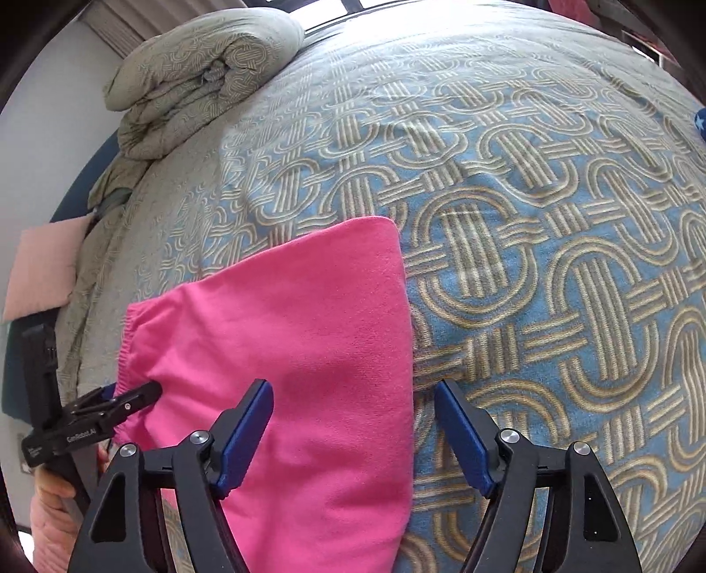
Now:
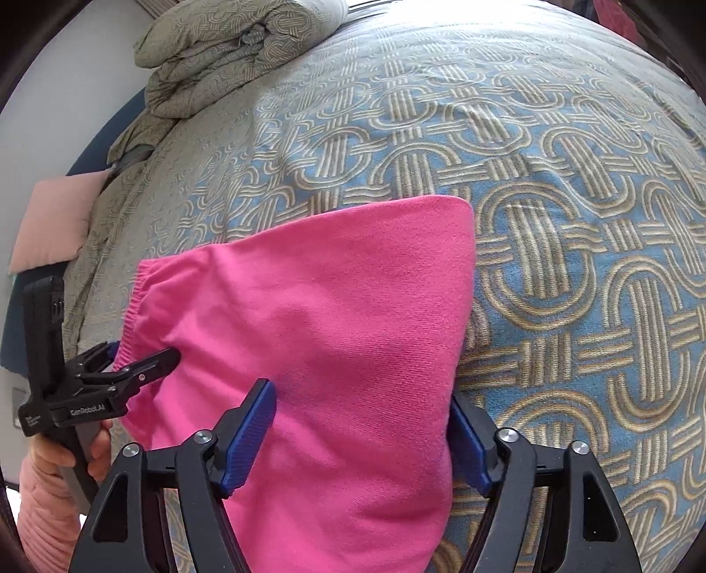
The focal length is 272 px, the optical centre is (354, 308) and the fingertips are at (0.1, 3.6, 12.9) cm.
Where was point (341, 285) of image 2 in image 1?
[294, 311]
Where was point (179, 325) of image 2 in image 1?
[163, 360]
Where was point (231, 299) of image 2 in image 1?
[206, 333]
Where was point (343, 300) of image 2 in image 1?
[297, 324]
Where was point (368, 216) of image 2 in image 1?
[310, 245]
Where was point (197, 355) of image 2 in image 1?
[180, 385]
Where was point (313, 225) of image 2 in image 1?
[267, 258]
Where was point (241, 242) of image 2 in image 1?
[208, 280]
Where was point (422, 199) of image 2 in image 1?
[351, 224]
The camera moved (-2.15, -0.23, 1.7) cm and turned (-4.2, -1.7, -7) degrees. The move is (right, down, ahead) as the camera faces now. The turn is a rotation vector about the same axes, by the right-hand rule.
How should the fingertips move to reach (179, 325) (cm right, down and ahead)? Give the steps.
Match in image 1: (163, 360)
Lens distortion: too large to triangulate
Estimated depth ≈ 16.6 cm
Right of the camera ≈ -12.6 cm
Down from the camera ≈ 1.3 cm
Offset = (right, down, depth) - fingertips = (-12.6, 1.3, 16.6) - (0.1, 3.6, 12.9) = (-12.7, -2.3, 3.7) cm
Would the fingertips close on that exact spot? no
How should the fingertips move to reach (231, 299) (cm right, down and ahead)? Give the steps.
Match in image 1: (206, 333)
Lens distortion: too large to triangulate
Estimated depth ≈ 14.6 cm
Right of the camera ≈ -7.1 cm
Down from the camera ≈ -0.5 cm
Offset = (right, down, depth) - fingertips = (-7.1, -0.5, 14.6) - (0.1, 3.6, 12.9) = (-7.2, -4.1, 1.7) cm
Would the fingertips close on that exact spot? no
